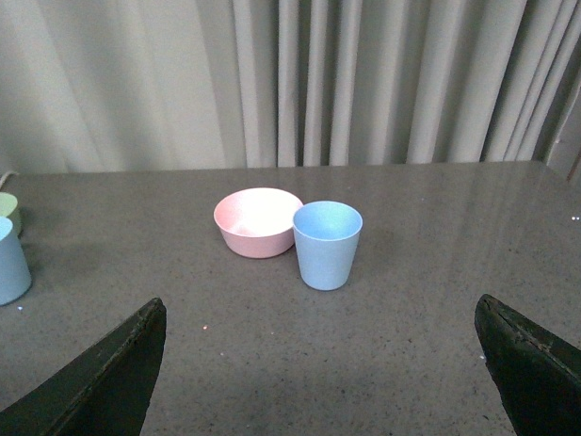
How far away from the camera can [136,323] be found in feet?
0.277

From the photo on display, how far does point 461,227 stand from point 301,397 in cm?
35.6

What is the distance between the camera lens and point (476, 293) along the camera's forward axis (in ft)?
1.419

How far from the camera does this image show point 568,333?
0.382 m

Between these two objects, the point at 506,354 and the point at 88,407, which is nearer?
the point at 88,407

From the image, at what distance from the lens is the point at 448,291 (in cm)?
43.6

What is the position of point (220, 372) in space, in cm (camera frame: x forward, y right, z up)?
(34.9, -6.6, -14.5)

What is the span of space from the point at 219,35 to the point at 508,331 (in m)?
0.622

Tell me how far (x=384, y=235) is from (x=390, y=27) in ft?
1.088

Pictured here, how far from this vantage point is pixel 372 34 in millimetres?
604

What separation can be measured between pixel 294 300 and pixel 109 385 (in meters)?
0.362

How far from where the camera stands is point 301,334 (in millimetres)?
386

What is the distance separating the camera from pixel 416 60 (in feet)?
2.114

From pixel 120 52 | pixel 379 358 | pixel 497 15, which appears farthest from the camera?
pixel 120 52

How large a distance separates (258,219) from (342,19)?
0.333m

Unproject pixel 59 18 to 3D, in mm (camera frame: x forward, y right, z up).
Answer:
(574, -356, 308)

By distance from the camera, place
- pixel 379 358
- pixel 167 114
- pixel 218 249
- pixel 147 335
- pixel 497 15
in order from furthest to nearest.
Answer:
pixel 167 114, pixel 497 15, pixel 218 249, pixel 379 358, pixel 147 335

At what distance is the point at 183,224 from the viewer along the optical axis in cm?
56.4

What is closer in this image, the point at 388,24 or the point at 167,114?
the point at 388,24

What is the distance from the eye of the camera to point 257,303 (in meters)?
0.423

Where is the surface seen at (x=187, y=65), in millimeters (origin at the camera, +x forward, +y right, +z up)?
(623, -171, 254)

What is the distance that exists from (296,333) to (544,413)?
32.3 cm

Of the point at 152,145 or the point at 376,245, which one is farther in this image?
the point at 152,145
